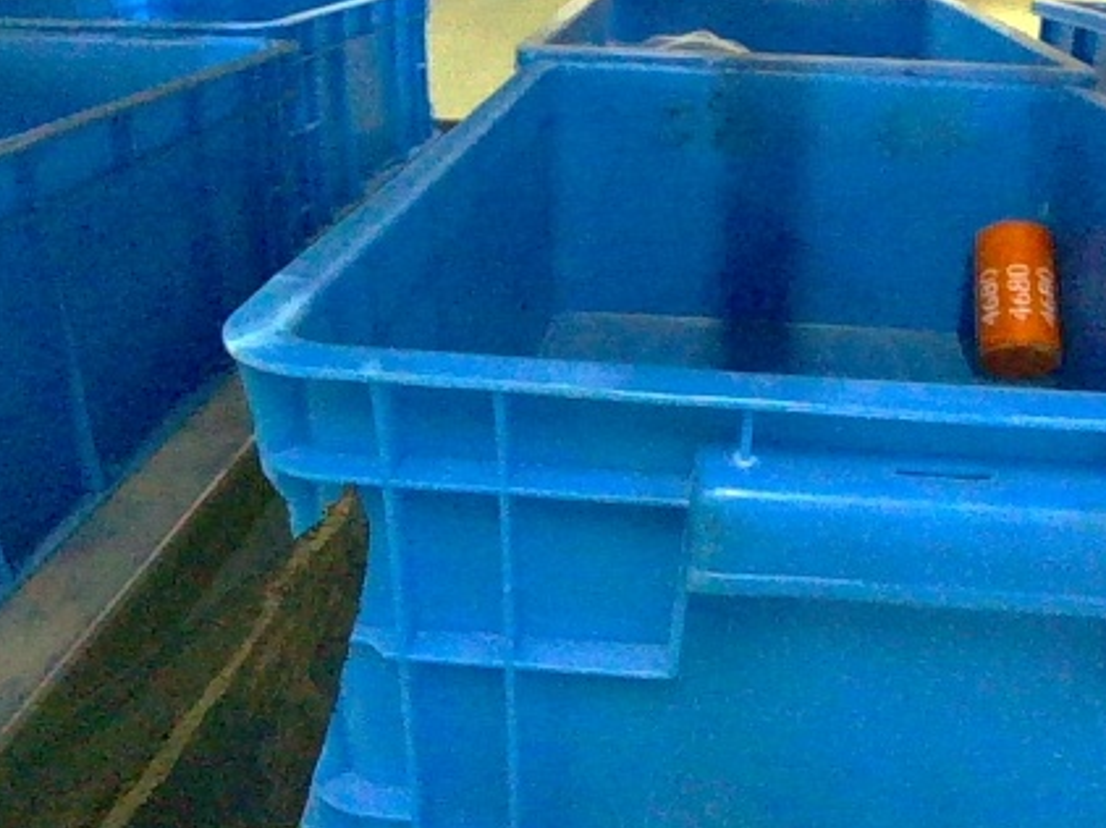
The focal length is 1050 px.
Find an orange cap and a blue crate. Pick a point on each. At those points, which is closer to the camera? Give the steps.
Orange cap: pixel (1018, 310), depth ≈ 56.7 cm
Blue crate: pixel (732, 564), depth ≈ 21.9 cm
Comparison: 21.9 < 56.7
Closer to the camera: blue crate
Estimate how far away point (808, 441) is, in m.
0.220
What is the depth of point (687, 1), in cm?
101.0
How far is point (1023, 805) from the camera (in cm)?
25.9
